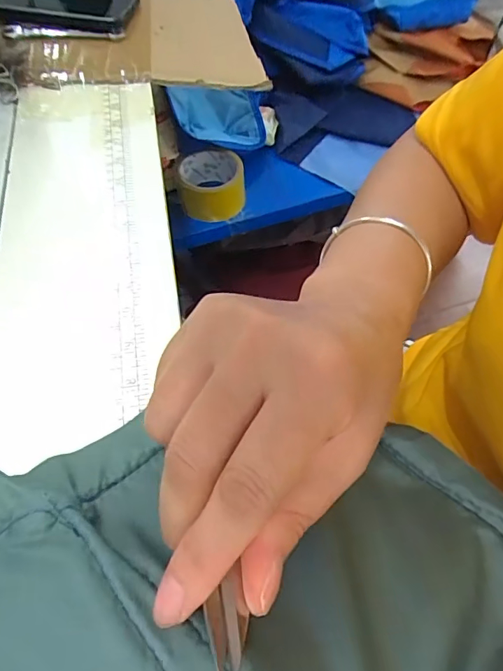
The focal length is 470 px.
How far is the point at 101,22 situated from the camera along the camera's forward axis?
0.452m

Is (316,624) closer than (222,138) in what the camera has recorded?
Yes

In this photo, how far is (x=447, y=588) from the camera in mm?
193

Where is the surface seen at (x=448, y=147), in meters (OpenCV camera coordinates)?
(0.124, -0.118, 0.290)

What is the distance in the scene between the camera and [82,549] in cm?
16.0

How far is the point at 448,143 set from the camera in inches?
11.38

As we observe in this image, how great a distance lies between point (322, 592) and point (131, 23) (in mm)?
526

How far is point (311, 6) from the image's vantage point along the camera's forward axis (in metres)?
0.734

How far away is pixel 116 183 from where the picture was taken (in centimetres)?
36.7

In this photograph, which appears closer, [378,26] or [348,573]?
[348,573]

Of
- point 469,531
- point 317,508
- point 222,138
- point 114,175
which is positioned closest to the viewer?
point 317,508

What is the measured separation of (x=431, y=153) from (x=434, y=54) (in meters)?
0.731

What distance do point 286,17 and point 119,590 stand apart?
82.4 cm

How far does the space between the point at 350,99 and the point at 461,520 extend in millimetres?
752

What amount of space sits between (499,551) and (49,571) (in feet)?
0.584

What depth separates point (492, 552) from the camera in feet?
0.675

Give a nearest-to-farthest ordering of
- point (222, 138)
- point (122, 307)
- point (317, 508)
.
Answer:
point (317, 508) → point (122, 307) → point (222, 138)

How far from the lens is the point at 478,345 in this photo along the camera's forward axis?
0.238m

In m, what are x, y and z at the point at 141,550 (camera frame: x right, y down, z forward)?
(-0.039, 0.076, 0.172)

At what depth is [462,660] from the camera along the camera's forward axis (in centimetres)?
17.5

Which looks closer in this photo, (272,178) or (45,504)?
(45,504)

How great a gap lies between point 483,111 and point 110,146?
0.284m

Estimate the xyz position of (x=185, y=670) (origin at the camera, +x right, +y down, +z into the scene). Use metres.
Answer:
(-0.018, 0.091, 0.134)
